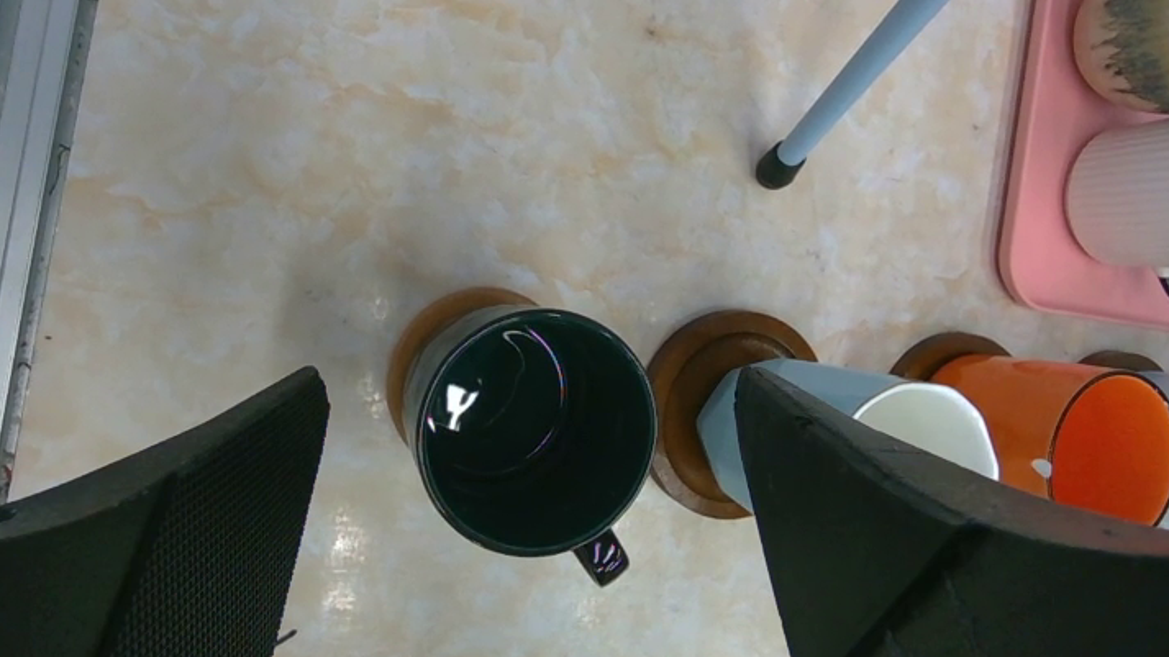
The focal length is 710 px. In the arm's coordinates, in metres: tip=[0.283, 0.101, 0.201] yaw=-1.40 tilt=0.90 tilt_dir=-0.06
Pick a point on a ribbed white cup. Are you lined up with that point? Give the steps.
Ribbed white cup: pixel (1138, 200)
Going straight down, the gripper lands at: (452, 351)
Error right in the picture ≈ 0.400 m
Error up in the picture ≈ 0.074 m
Picture right, in the arm's axes = (cos(yaw), sin(yaw)) = (cos(-1.40), sin(-1.40)) = (0.170, -0.985)
Picture up, in the arm's axes = (-sin(yaw), cos(yaw)) = (0.985, 0.170)
Move = error right × picture right + error up × picture up = 0.400 × (0.170, -0.985) + 0.074 × (0.985, 0.170) = (0.141, -0.381) m
New position = tip + move = (0.283, 0.101) + (0.141, -0.381) = (0.424, -0.280) m
Distance to move = √(0.141² + (-0.381)²) = 0.406 m
Lined up (within 0.02 m)? 0.406 ≥ 0.02, so no
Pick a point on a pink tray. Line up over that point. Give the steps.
Pink tray: pixel (1056, 279)
Going straight down, the gripper lands at: (452, 351)
Error right in the picture ≈ 0.395 m
Error up in the picture ≈ 0.030 m
Picture right, in the arm's axes = (cos(yaw), sin(yaw)) = (cos(-1.40), sin(-1.40)) = (0.170, -0.985)
Picture up, in the arm's axes = (-sin(yaw), cos(yaw)) = (0.985, 0.170)
Move = error right × picture right + error up × picture up = 0.395 × (0.170, -0.985) + 0.030 × (0.985, 0.170) = (0.097, -0.384) m
New position = tip + move = (0.283, 0.101) + (0.097, -0.384) = (0.380, -0.283) m
Distance to move = √(0.097² + (-0.384)²) = 0.396 m
Lined up already (within 0.02 m)? 0.396 ≥ 0.02, so no
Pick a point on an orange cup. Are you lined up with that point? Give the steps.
Orange cup: pixel (1094, 467)
Going straight down, the gripper lands at: (452, 351)
Error right in the picture ≈ 0.339 m
Error up in the picture ≈ -0.069 m
Picture right, in the arm's axes = (cos(yaw), sin(yaw)) = (cos(-1.40), sin(-1.40)) = (0.170, -0.985)
Picture up, in the arm's axes = (-sin(yaw), cos(yaw)) = (0.985, 0.170)
Move = error right × picture right + error up × picture up = 0.339 × (0.170, -0.985) + (-0.069) × (0.985, 0.170) = (-0.010, -0.346) m
New position = tip + move = (0.283, 0.101) + (-0.010, -0.346) = (0.273, -0.245) m
Distance to move = √((-0.010)² + (-0.346)²) = 0.346 m
Lined up (within 0.02 m)? 0.346 ≥ 0.02, so no
